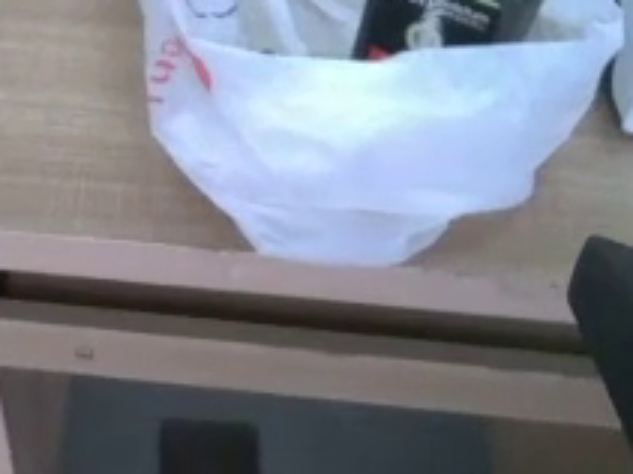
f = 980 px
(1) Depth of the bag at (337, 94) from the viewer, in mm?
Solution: 375
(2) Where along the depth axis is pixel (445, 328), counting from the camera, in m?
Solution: 0.55
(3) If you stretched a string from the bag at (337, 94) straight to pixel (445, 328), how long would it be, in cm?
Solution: 21
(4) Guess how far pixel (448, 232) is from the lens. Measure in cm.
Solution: 46
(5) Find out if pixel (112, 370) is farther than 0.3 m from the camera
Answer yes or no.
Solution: Yes.
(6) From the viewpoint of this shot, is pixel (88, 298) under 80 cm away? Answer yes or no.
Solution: Yes.
